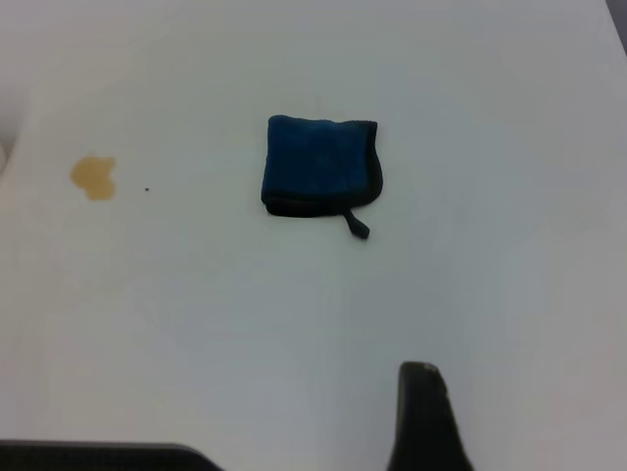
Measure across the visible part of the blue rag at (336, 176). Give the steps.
Physical size ≈ 11.5 cm
Opposite edges: (265, 169), (382, 181)
Size in the image = √((382 - 265)² + (181 - 169)²) = 118 px
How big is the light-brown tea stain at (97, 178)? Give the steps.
Physical size ≈ 4.1 cm
Opposite edges: (72, 178), (113, 178)
Size in the image = 113 - 72 = 41 px
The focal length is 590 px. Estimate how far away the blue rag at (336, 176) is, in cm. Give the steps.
Distance from the camera = focal length · physical size / size in the image = 590 · 11.5 / 118 = 57.5 cm
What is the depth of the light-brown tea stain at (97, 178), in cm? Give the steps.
Distance from the camera = focal length · physical size / size in the image = 590 · 4.1 / 41 = 59.0 cm
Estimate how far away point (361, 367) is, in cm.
49.0
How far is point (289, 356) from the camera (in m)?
0.495
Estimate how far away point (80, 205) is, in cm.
58.0
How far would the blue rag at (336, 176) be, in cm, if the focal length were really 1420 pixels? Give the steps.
Distance from the camera = focal length · physical size / size in the image = 1420 · 11.5 / 118 = 138.4 cm
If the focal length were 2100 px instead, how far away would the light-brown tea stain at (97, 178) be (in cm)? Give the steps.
Distance from the camera = focal length · physical size / size in the image = 2100 · 4.1 / 41 = 210.0 cm
